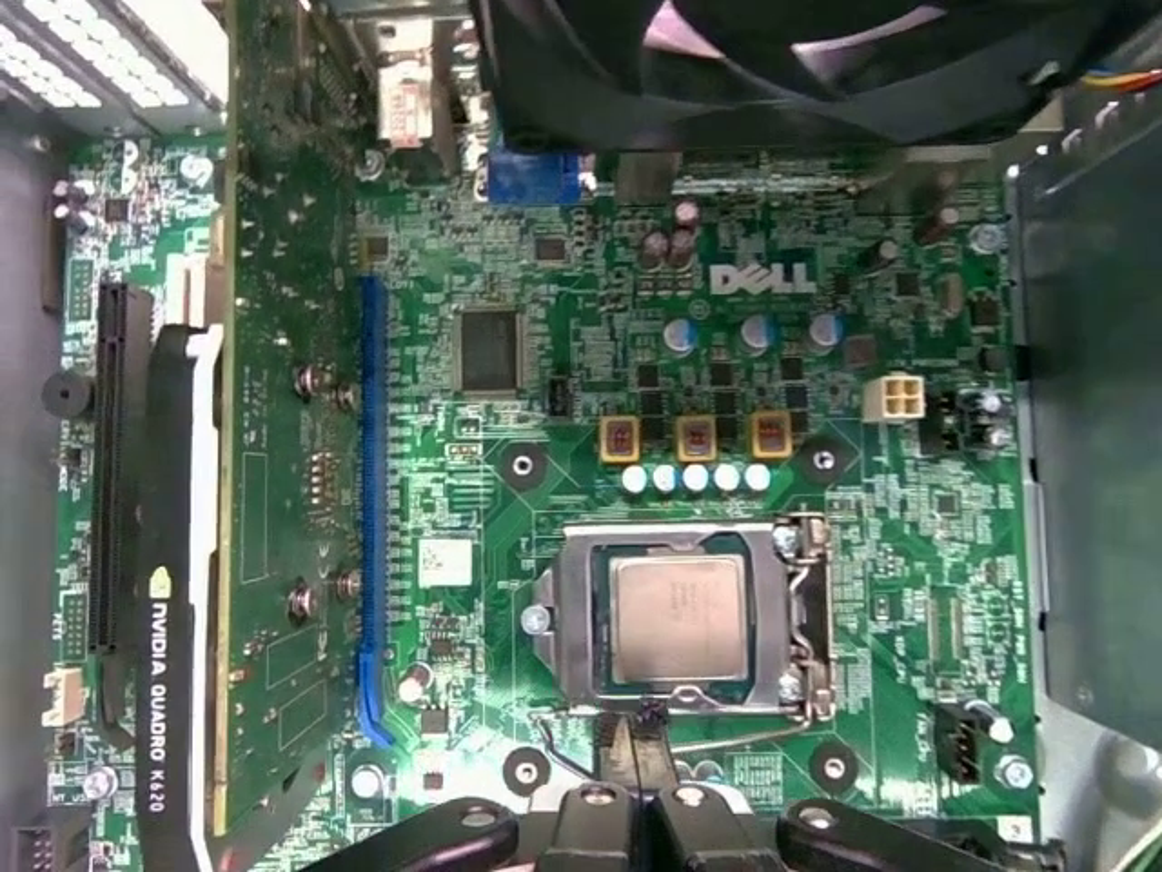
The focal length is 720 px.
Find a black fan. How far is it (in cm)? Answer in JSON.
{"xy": [587, 73], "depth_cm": 11.8}
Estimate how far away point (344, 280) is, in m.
0.160
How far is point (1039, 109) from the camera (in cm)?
12.1
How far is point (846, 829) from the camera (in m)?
0.095
